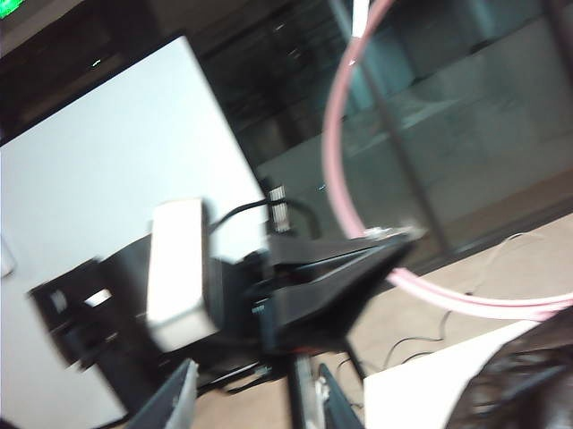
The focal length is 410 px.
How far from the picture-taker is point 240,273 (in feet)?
0.845

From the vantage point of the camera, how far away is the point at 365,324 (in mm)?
2505

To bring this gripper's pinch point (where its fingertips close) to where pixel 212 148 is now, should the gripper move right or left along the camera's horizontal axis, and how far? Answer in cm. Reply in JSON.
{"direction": "left", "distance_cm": 18.7}

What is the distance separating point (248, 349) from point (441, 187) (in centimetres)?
267.8

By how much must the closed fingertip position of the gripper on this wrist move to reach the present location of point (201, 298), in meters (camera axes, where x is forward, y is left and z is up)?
(0.082, 0.030, 0.000)

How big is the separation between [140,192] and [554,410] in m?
0.981

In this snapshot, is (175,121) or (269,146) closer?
(175,121)

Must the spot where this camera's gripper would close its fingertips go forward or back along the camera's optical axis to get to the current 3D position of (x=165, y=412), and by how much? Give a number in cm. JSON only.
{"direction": "back", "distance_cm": 1.8}

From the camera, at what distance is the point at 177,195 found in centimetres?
102.6

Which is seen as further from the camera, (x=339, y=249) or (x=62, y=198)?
(x=62, y=198)

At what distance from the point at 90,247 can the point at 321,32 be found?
226.2cm

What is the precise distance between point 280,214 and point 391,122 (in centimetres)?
254.5

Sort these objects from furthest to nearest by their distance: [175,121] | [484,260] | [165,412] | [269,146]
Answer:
1. [269,146]
2. [484,260]
3. [175,121]
4. [165,412]

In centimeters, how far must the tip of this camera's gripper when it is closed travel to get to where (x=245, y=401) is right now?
234.6

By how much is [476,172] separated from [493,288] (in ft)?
2.652

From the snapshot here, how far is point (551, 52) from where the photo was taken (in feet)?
7.935

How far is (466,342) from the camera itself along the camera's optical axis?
709 mm

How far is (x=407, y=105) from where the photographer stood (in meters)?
2.644

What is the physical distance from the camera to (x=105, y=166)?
3.361 ft

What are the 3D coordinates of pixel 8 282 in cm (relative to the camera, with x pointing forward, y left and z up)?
(109.6, 76.0, -18.7)

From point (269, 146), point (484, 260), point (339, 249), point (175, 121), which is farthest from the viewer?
point (269, 146)

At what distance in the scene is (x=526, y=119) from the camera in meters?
2.533

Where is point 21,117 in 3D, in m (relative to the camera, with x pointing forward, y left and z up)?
(2.754, 1.825, 0.647)

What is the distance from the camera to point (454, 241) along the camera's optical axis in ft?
9.073

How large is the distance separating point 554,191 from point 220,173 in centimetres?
244.3

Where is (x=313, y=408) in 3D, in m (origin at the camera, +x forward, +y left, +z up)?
(0.228, -0.012, -0.109)

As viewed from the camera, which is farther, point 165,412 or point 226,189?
point 226,189
